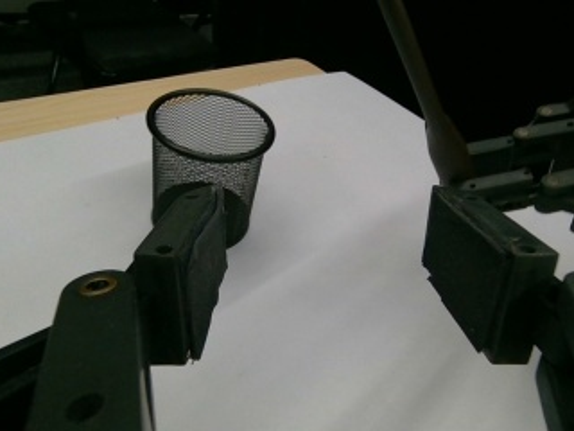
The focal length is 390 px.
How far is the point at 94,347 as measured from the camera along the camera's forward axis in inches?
2.25

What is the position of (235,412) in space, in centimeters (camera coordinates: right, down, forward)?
(-3.1, 11.9, 23.7)

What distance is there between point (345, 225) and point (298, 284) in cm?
9.1

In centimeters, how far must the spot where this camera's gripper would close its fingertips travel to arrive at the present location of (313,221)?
26.2

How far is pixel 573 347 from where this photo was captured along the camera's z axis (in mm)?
60

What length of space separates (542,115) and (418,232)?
19.4cm

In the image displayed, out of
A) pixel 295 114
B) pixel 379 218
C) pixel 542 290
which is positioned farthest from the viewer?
pixel 295 114

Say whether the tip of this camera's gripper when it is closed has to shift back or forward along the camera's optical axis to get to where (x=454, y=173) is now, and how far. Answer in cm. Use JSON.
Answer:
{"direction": "forward", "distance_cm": 8.5}

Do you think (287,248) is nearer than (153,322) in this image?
No

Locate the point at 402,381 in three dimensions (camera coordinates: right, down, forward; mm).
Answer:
(83, 119, 275)

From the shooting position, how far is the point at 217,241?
0.097 m

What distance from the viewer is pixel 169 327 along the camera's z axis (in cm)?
7.7

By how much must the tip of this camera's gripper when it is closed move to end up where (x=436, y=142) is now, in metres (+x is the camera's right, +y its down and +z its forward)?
(0.058, -0.037, 0.073)

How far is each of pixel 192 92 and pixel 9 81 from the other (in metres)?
1.589

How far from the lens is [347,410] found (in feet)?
0.825

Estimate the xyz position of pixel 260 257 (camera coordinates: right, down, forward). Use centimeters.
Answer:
(-2.1, 3.5, 32.8)

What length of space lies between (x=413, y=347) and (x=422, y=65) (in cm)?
22.0

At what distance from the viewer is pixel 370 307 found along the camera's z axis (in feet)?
1.034

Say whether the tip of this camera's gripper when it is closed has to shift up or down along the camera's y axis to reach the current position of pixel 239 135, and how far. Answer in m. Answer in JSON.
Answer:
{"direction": "up", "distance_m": 0.067}

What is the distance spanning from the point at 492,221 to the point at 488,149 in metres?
0.145

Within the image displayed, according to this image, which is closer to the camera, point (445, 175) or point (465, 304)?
point (465, 304)

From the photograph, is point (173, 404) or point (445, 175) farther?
point (173, 404)

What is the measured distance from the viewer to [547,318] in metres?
0.070

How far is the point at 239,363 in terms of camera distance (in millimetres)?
259

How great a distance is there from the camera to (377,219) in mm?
395

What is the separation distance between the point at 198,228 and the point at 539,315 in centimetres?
7.1

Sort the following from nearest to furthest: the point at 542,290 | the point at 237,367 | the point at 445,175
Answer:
the point at 542,290
the point at 445,175
the point at 237,367
